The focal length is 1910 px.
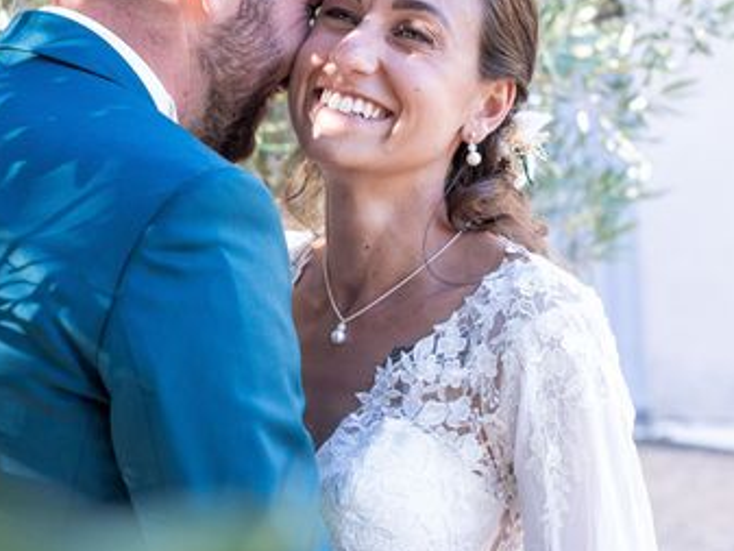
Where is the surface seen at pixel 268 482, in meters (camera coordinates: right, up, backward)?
(-0.08, -0.17, -1.55)

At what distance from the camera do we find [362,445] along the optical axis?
244cm

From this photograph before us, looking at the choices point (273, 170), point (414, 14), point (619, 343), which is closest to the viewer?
point (414, 14)

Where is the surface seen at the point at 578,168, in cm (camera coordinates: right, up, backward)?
(50, 25, -453)

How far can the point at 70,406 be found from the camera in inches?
61.5

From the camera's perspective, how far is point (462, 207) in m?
2.66

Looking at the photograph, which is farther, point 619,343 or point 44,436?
point 619,343

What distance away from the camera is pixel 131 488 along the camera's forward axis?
1.55 m

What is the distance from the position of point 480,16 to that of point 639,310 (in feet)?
26.1

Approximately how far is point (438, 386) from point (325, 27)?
19.0 inches

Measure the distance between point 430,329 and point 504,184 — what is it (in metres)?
0.28

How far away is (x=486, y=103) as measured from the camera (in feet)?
8.76

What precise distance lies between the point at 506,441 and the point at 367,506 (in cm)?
19

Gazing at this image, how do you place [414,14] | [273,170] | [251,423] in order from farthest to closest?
[273,170] → [414,14] → [251,423]

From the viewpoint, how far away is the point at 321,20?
8.08ft

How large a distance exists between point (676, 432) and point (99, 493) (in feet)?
29.6

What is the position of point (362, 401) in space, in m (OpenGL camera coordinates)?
(-0.01, -0.17, -2.51)

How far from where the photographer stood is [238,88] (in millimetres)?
2099

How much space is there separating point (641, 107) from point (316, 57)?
5.87 ft

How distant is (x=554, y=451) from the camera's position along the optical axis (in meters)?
2.25

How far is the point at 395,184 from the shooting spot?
2.64 m

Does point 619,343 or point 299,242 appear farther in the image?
point 619,343

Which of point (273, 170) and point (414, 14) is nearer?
point (414, 14)
